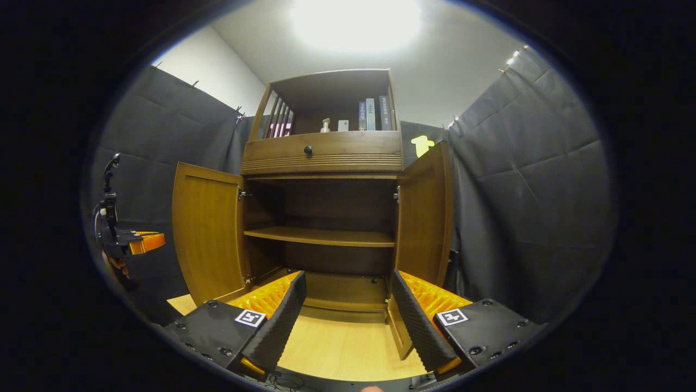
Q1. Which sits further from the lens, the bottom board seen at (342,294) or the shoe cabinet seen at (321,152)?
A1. The farther one is the bottom board.

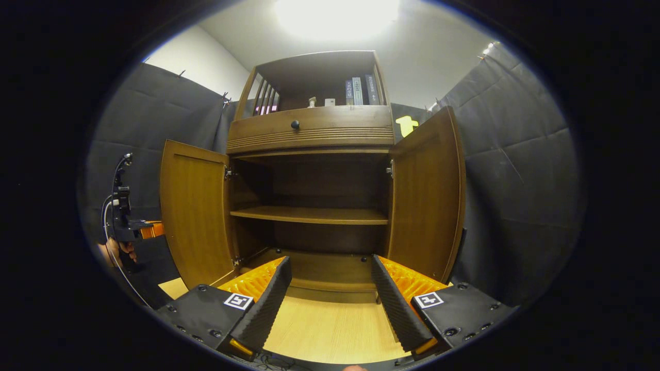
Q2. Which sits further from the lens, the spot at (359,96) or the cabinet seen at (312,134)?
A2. The farther one is the spot at (359,96).

